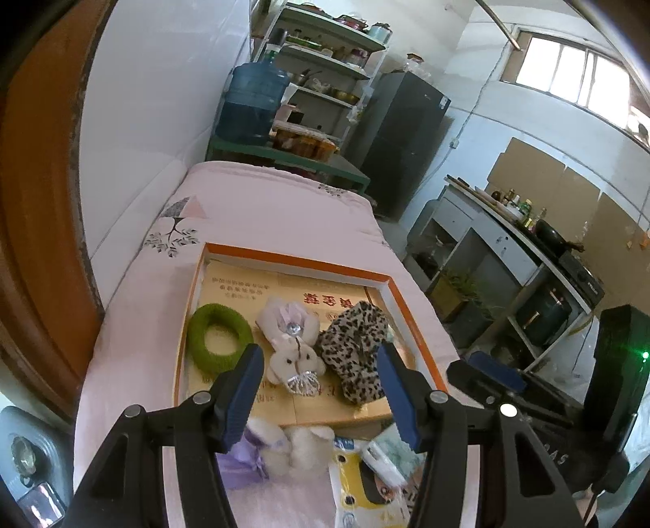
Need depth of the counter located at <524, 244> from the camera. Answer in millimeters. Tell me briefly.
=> Roughly 933 millimeters.
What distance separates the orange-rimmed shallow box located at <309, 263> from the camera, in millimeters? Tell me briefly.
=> 361 millimeters.
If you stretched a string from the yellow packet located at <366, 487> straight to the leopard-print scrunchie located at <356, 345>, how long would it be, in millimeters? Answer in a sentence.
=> It comes to 150 millimeters.
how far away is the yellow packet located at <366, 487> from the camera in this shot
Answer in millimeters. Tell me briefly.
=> Roughly 158 millimeters from the viewpoint.
